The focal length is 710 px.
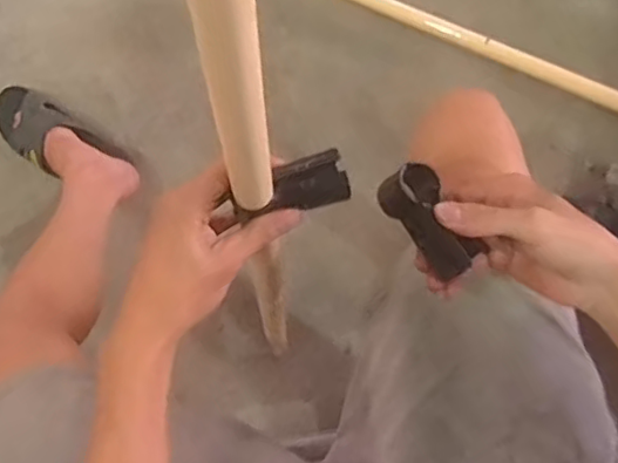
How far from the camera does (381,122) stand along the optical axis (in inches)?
45.68

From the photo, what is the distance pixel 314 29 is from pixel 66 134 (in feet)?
1.418

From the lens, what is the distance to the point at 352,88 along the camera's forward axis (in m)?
1.156

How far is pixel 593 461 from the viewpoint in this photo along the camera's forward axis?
1.749ft

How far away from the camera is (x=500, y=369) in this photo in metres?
0.544

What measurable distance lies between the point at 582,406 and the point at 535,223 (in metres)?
0.160

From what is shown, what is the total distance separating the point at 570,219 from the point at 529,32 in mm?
825

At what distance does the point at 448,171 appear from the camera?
0.582 metres

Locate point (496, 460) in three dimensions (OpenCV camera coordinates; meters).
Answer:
(0.131, 0.159, 0.529)

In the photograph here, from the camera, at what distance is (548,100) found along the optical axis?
1.097 m

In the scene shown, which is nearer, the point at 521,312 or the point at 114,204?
the point at 521,312

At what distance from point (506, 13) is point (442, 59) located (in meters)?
0.185

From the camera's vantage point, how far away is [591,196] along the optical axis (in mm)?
1004

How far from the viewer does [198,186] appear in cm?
45.3

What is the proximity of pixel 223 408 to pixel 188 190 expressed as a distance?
627 millimetres

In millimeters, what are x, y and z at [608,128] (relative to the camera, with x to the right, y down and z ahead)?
(445, -159, 1073)

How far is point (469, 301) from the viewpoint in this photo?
552 millimetres

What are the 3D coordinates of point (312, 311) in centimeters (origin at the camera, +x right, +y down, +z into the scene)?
(0.3, 11.5, 108.0)

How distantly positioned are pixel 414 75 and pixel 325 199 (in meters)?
0.713
